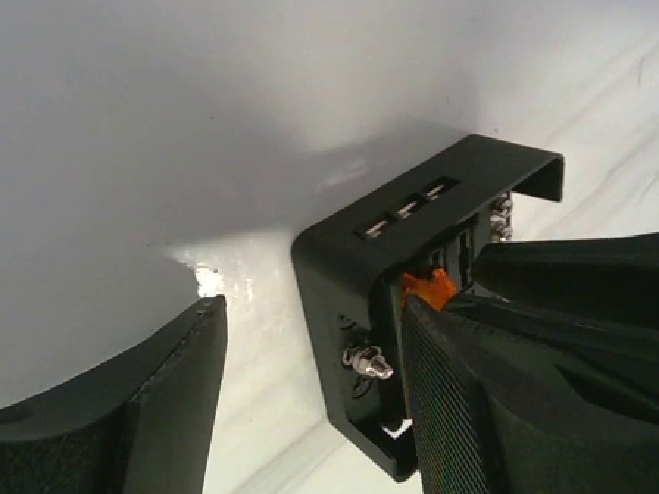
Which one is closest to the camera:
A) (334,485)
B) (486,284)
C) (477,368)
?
(477,368)

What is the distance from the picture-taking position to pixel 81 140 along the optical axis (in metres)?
0.117

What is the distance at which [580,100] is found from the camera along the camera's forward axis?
0.241m

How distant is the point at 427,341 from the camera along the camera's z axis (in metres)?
0.119

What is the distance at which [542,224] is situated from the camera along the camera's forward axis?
0.257 m

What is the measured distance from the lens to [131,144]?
0.406ft

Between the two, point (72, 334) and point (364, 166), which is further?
point (364, 166)

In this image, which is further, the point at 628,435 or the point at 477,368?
the point at 477,368

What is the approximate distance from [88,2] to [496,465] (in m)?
0.107

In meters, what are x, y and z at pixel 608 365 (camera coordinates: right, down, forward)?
(0.055, 0.023, 0.114)

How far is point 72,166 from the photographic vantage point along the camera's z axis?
4.62 inches

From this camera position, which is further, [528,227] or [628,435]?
[528,227]

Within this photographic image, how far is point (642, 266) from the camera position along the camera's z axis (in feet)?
0.424

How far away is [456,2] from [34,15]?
12.0 centimetres

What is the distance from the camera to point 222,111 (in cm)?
13.5

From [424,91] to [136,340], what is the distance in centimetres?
11.1

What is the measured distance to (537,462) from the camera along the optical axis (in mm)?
62

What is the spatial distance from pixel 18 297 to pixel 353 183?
0.094 meters

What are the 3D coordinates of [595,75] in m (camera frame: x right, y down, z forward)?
(0.111, -0.072, 0.242)

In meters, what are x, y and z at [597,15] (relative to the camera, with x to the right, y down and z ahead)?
(0.106, -0.092, 0.226)

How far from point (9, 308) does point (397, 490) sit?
195mm

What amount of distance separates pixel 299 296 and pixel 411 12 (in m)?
0.088

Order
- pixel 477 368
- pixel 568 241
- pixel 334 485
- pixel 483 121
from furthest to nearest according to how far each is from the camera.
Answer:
1. pixel 334 485
2. pixel 483 121
3. pixel 568 241
4. pixel 477 368
